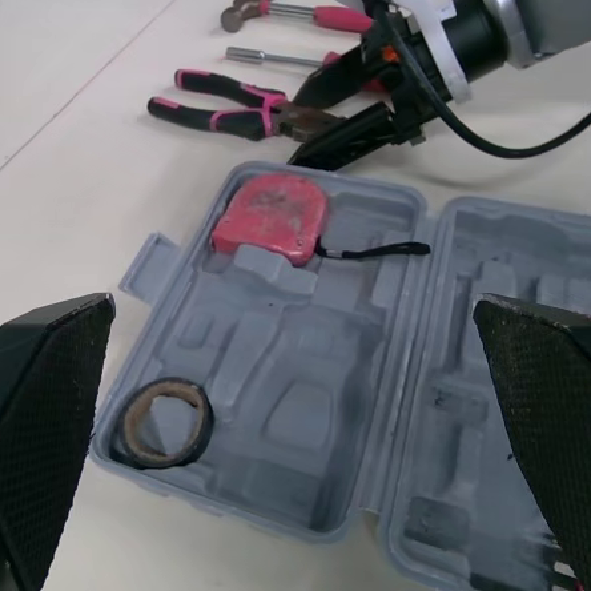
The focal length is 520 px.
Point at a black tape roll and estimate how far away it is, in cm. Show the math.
Position in the image: (141, 457)
Edges: (116, 423), (213, 423)
Apparent span = 213 - 116 = 97 px
Actual span ≈ 4.5 cm
Depth = focal length * actual span / apparent span = 520 * 4.5 / 97 = 24.1 cm
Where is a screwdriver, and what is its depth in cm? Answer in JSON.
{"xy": [245, 55], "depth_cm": 43.8}
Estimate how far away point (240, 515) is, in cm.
20.6
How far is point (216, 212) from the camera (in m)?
0.316
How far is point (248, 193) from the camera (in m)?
0.317
